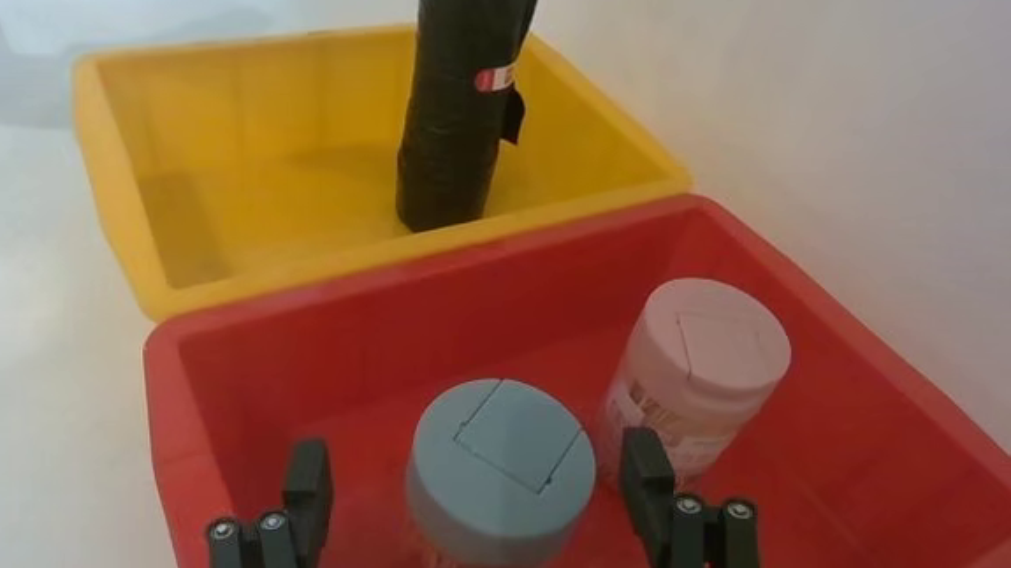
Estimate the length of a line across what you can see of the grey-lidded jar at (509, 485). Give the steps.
Real size ≈ 4.9 cm
Opposite edges: (406, 490), (592, 482)
Size in the image = √((592 - 406)² + (490 - 482)²) = 186 px
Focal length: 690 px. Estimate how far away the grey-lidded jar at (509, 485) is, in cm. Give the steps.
Distance from the camera = focal length × real size / size in the image = 690 × 4.9 / 186 = 18.2 cm
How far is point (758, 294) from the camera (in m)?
0.28
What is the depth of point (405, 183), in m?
0.35
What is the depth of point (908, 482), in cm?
24.0
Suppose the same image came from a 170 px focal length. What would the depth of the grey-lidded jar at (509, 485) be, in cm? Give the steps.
Distance from the camera = focal length × real size / size in the image = 170 × 4.9 / 186 = 4.5 cm
